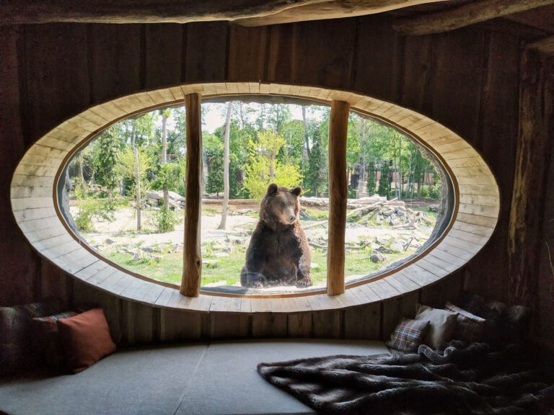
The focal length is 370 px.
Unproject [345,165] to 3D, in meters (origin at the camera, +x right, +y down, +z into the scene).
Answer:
(0.47, -0.29, 2.52)

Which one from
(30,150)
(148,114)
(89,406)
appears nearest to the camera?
(89,406)

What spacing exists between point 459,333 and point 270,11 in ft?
6.57

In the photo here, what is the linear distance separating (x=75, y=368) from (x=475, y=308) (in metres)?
2.36

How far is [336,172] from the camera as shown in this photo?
251 centimetres

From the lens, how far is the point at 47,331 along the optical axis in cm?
204

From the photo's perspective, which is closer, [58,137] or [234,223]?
[58,137]

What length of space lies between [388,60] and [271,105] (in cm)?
86

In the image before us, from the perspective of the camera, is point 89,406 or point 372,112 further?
point 372,112

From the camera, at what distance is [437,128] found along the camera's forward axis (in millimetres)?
2336

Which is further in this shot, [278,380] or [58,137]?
[58,137]

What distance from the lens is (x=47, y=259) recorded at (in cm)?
221

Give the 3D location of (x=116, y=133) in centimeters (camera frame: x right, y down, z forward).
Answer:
(-114, -52, 258)

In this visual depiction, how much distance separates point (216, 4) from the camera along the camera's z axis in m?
1.62

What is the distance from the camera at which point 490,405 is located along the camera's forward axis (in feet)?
5.47

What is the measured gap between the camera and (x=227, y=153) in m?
2.67

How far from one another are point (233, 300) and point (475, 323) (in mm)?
1512

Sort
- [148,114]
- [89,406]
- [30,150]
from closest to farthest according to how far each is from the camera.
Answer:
[89,406], [30,150], [148,114]

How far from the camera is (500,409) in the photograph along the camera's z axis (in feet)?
5.36

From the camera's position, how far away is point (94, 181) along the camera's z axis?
2.61 m

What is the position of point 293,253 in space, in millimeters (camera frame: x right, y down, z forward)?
(133, 359, 2863)

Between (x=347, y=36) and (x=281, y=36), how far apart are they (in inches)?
15.4

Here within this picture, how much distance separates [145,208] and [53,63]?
1050 mm
